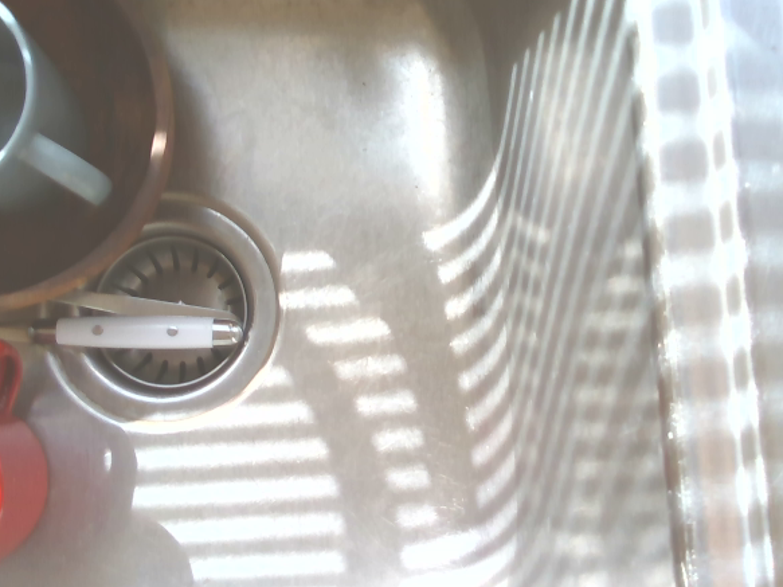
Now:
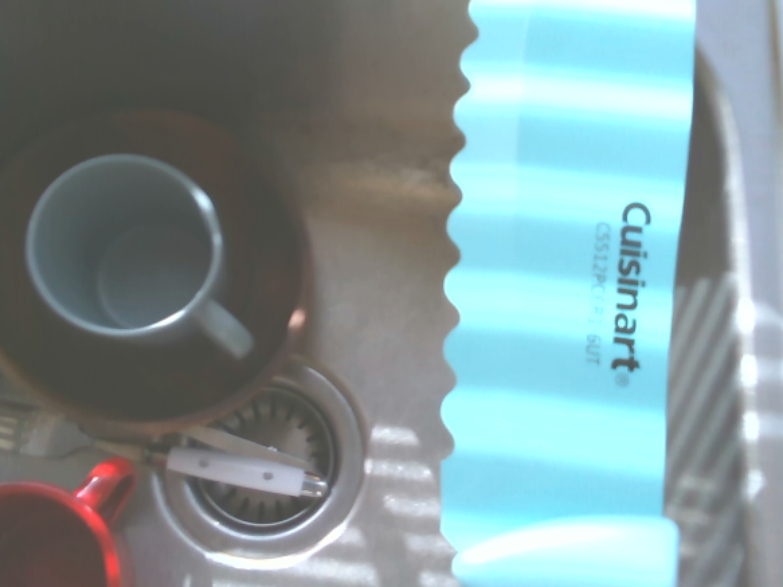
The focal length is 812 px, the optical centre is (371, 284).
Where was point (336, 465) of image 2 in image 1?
[250, 307]
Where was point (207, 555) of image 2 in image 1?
[124, 426]
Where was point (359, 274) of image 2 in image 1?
[236, 88]
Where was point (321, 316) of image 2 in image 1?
[204, 144]
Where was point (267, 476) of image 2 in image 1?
[172, 332]
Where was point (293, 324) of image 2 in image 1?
[154, 153]
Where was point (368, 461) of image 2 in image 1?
[283, 295]
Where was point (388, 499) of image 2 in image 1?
[310, 331]
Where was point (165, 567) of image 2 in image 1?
[81, 446]
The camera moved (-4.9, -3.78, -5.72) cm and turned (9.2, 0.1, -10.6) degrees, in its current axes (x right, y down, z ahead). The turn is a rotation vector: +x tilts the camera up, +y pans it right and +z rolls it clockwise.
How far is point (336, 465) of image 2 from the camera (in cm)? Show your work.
Match in image 1: (250, 307)
Lens distortion: small
Corrected for the turn = (250, 307) rotated by (-9.2, -0.1, 10.6) degrees = (232, 415)
Parallax in x = 232 - 336 = -104 px
Pixels from centre = 232 - 371 = -139 px
Depth = (focal length × move right - pixels from centre × move ahead) / parallax = (812 × (-4.9) - (-139) × (-5.72)) / (-104) = (-3978.8 - 795.08) / (-104) = -4773.88 / (-104) = 45.9 cm
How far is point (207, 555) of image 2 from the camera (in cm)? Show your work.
Match in image 1: (124, 426)
Lens distortion: small
Corrected for the turn = (124, 426) rotated by (-9.2, -0.1, 10.6) degrees = (78, 514)
Parallax in x = 78 - 207 = -129 px
Pixels from centre = 78 - 371 = -293 px
Depth = (focal length × move right - pixels from centre × move ahead) / parallax = (812 × (-4.9) - (-293) × (-5.72)) / (-129) = (-3978.8 - 1675.96) / (-129) = -5654.76 / (-129) = 43.8 cm
